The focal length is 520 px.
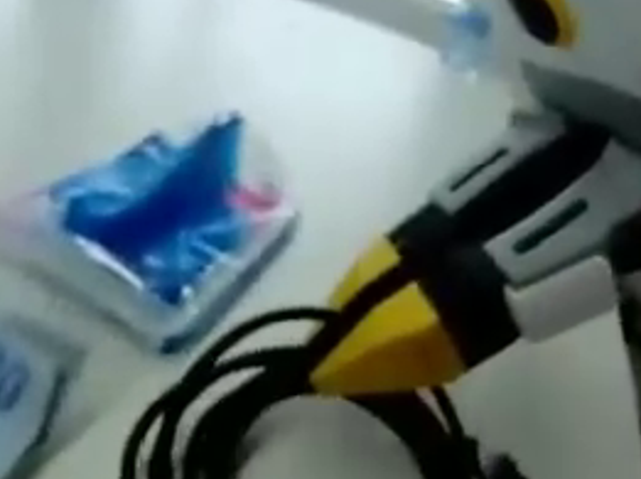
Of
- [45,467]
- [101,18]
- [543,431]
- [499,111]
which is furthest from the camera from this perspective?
[499,111]

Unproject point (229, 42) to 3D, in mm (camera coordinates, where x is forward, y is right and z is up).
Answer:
(683, -114, 275)

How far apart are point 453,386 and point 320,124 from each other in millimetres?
306

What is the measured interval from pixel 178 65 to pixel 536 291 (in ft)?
1.552

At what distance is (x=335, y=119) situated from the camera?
1.630ft

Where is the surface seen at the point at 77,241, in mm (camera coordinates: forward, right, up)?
(167, -83, 1)

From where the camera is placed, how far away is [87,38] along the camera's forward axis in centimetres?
54.1

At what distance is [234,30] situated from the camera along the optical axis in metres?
0.786

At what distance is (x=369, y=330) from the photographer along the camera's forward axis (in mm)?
155

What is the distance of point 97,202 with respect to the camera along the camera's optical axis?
17.8 cm

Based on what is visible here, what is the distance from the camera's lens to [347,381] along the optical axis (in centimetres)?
15.4

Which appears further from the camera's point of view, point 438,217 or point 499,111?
point 499,111

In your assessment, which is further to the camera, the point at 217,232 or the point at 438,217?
the point at 217,232

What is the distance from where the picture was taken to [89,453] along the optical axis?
0.134 meters

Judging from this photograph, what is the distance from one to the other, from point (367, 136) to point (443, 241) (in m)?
0.326

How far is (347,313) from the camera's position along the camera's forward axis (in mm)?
171

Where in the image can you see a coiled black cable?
(310,470)

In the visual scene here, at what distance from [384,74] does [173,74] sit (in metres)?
0.427
